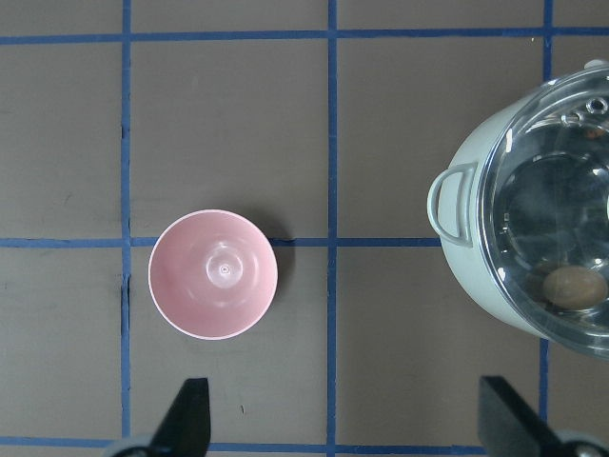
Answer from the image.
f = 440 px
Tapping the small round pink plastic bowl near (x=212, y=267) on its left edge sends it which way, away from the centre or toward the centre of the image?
toward the centre
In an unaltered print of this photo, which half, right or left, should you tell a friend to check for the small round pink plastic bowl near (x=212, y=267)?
left
